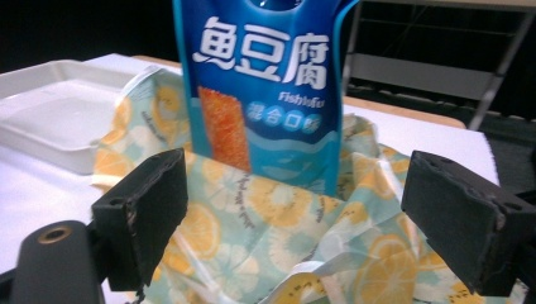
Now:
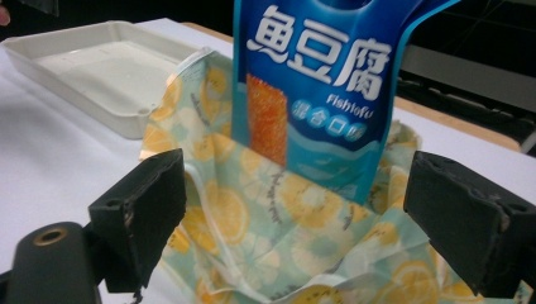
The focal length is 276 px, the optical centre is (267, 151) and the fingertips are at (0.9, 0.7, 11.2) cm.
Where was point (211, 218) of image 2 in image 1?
[181, 236]
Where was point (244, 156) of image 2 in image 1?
[206, 166]
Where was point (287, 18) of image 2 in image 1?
[229, 26]
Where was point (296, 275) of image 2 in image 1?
[278, 277]
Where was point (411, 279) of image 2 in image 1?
[387, 252]
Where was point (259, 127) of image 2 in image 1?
[219, 137]
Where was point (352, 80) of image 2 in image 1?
[299, 74]
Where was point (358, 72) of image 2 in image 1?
[303, 66]
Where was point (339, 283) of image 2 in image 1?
[317, 267]
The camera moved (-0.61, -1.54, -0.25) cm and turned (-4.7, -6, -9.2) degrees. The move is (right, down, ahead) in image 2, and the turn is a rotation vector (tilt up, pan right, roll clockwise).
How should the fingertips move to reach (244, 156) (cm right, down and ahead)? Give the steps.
Match in image 1: (206, 166)
Lens distortion: small
Corrected for the turn = (206, 166) rotated by (4.7, 6, 9.2) degrees = (236, 136)
Disparity in y = 136 - 156 = -20 px
Pixels from centre = 136 - 151 = -15 px
Depth = (focal length * move down - pixels from centre * move ahead) / disparity = (276 * (-1.54) - (-15) * (-0.25)) / (-20) = (-425.04 - 3.75) / (-20) = -428.79 / (-20) = 21.4 cm
Right of the camera = (x - centre x) * depth / focal length = (244 - 267) * 21.4 / 276 = -1.8 cm
Down from the camera = (y - centre y) * depth / focal length = (156 - 151) * 21.4 / 276 = 0.4 cm
Offset = (right, down, depth) - fingertips = (-1.8, 0.4, 21.4) - (0.9, 0.7, 11.2) = (-2.7, -0.3, 10.2) cm
Is that point where the fingertips would close? no
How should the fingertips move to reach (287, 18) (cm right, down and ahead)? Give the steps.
Match in image 1: (229, 26)
Lens distortion: small
Corrected for the turn = (229, 26) rotated by (4.7, 6, 9.2) degrees = (280, -4)
Disparity in y = -4 - 18 = -22 px
Pixels from centre = -4 - 151 = -155 px
Depth = (focal length * move down - pixels from centre * move ahead) / disparity = (276 * (-1.54) - (-155) * (-0.25)) / (-22) = (-425.04 - 38.75) / (-22) = -463.79 / (-22) = 21.1 cm
Right of the camera = (x - centre x) * depth / focal length = (287 - 267) * 21.1 / 276 = 1.5 cm
Down from the camera = (y - centre y) * depth / focal length = (18 - 151) * 21.1 / 276 = -10.2 cm
Offset = (right, down, depth) - fingertips = (1.5, -10.2, 21.1) - (0.9, 0.7, 11.2) = (0.6, -10.9, 9.9) cm
Is that point where the fingertips would close? no
